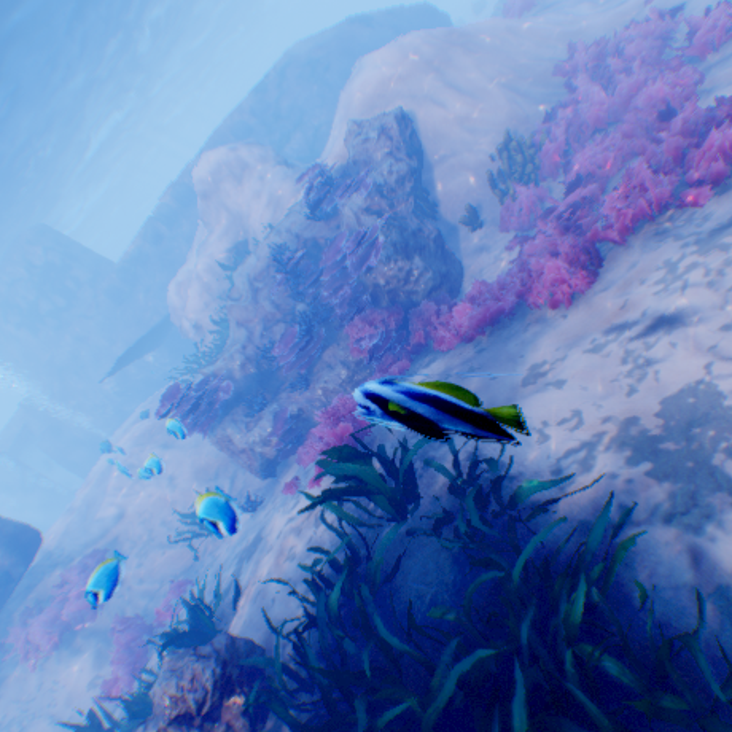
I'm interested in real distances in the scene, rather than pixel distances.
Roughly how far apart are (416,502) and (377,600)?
43.4 inches

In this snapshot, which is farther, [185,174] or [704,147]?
[185,174]

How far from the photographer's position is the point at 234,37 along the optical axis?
167 feet

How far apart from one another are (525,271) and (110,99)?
111 ft

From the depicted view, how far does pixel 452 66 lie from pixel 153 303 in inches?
759

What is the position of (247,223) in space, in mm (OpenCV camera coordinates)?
(-4035, -4787, 18144)

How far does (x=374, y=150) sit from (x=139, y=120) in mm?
36956

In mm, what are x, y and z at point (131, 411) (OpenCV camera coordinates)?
(-13157, 2693, 29092)

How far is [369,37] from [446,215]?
1494 centimetres

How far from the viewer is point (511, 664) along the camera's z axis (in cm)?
378

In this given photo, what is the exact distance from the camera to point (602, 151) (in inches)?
377

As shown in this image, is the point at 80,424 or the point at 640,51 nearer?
the point at 640,51

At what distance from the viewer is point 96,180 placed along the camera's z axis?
4368 cm

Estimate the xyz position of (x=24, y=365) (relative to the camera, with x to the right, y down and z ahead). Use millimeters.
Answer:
(-20491, 126, 31644)

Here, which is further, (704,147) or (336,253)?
(336,253)

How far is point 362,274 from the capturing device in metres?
10.7

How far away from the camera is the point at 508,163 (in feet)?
38.5

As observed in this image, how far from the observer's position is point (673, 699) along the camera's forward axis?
2780 mm

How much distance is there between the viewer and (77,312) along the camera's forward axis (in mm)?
29514

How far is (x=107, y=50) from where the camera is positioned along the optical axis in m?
26.8

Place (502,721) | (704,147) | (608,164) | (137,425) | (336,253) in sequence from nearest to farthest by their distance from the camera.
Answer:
(502,721)
(704,147)
(608,164)
(336,253)
(137,425)

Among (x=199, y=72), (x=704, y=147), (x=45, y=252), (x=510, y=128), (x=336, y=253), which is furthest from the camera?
(x=199, y=72)

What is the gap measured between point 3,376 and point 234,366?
86699 millimetres
